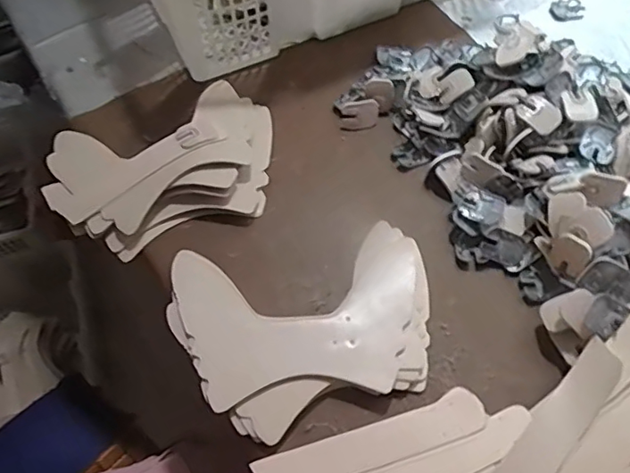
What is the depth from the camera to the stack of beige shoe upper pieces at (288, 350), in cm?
49.3
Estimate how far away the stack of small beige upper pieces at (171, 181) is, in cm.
57.9
